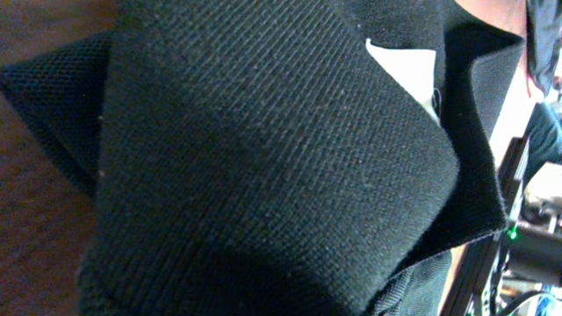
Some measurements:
I'm trying to tell which is farther from the camera, pixel (486, 299) or pixel (31, 22).
Answer:
Of pixel (486, 299) and pixel (31, 22), the one sitting further away is pixel (486, 299).
Please identify which of pixel (518, 143) and pixel (89, 31) is nearest the camera.
Answer:
Between pixel (518, 143) and pixel (89, 31), the one closer to the camera is pixel (89, 31).
Assess if pixel (3, 273) is at a larger distance from the camera than pixel (461, 268).
Answer:
Nope
What distance separates pixel (53, 263) from the camera? Give it in centimeters.
Answer:
From where the picture was taken, pixel (53, 263) is about 7.0 centimetres away.
